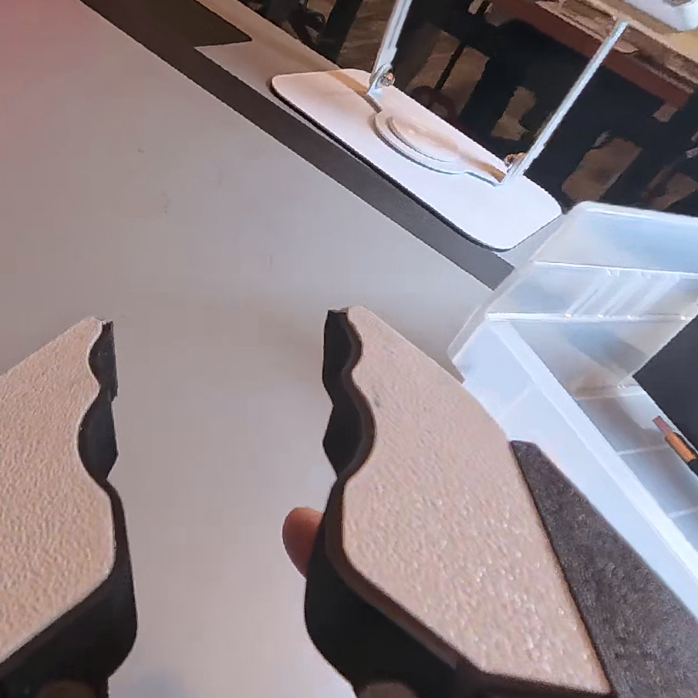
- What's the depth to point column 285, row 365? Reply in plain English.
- I'd estimate 0.271 m.
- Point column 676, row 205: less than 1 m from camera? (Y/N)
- N.
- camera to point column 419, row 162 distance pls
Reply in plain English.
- 0.491 m or so.
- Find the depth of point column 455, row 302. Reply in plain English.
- It's 0.378 m away.
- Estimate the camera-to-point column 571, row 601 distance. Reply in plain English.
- Around 0.075 m.
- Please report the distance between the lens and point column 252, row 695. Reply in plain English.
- Depth: 0.169 m.
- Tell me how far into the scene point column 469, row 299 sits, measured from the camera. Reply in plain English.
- About 0.387 m.
